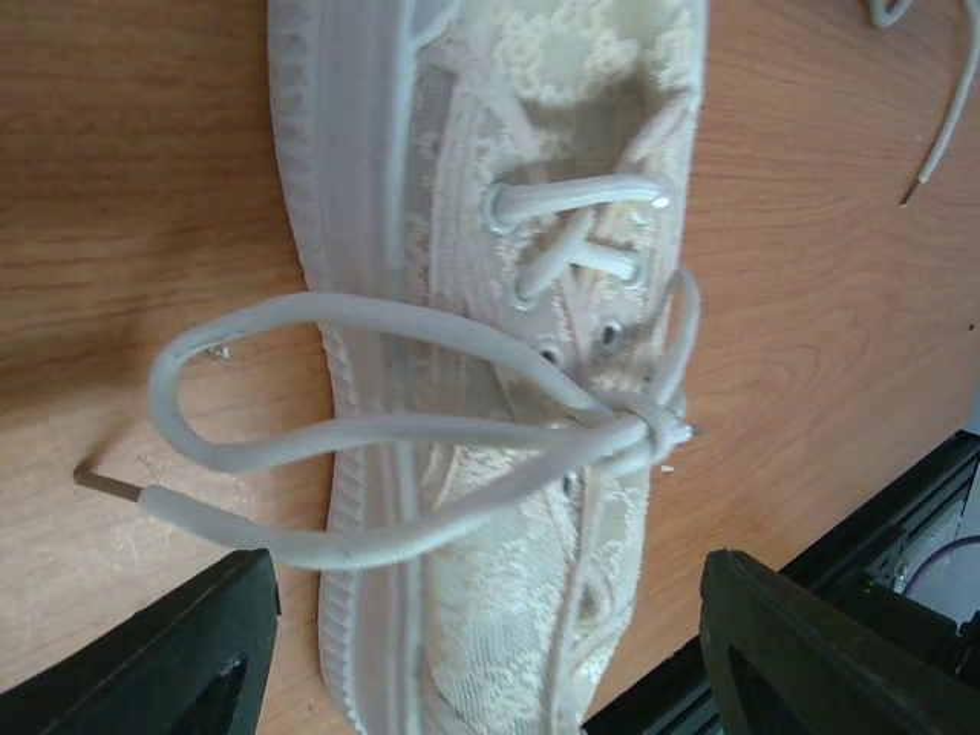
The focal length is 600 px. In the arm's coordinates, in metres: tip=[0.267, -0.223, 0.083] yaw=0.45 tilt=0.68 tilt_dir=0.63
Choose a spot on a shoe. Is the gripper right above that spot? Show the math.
Shoe: pixel (484, 156)
Where the gripper would land: (401, 515)
Gap right in the picture ≈ 0.017 m
Gap up in the picture ≈ 0.066 m
Picture right, in the arm's axes = (cos(yaw), sin(yaw)) = (cos(0.45), sin(0.45)) = (0.900, 0.435)
Picture up, in the arm's axes = (-sin(yaw), cos(yaw)) = (-0.435, 0.900)
Move = gap right × picture right + gap up × picture up = 0.017 × (0.900, 0.435) + 0.066 × (-0.435, 0.900) = (-0.013, 0.067) m
New position = tip + move = (0.267, -0.223) + (-0.013, 0.067) = (0.254, -0.156) m
Length of the move = √((-0.013)² + 0.067²) = 0.068 m
Lined up (within 0.02 m)? 0.068 ≥ 0.02, so no
